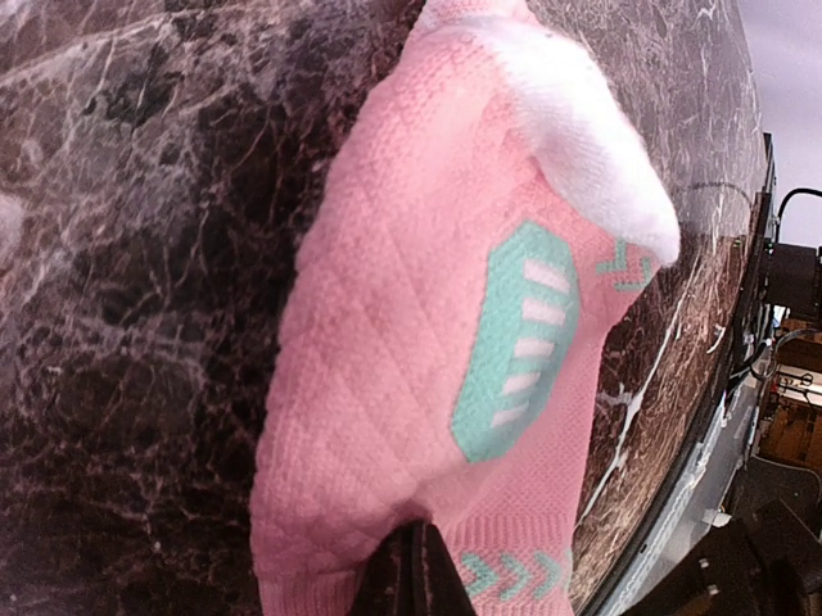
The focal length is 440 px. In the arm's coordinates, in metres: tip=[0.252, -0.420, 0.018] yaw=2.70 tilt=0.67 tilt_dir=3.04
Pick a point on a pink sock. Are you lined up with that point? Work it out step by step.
Pink sock: pixel (495, 223)
Spot straight below the gripper: (394, 530)
Error right in the picture ≈ 0.019 m
Error up in the picture ≈ 0.071 m
Picture right, in the arm's axes = (cos(yaw), sin(yaw)) = (cos(2.70), sin(2.70)) = (-0.904, 0.427)
Picture up, in the arm's axes = (-sin(yaw), cos(yaw)) = (-0.427, -0.904)
Move = error right × picture right + error up × picture up = 0.019 × (-0.904, 0.427) + 0.071 × (-0.427, -0.904) = (-0.047, -0.056) m
Target = tip + move = (0.252, -0.420) + (-0.047, -0.056) = (0.205, -0.476) m
Length of the move = √((-0.047)² + (-0.056)²) = 0.073 m
Lined up (within 0.02 m)? 0.073 ≥ 0.02, so no
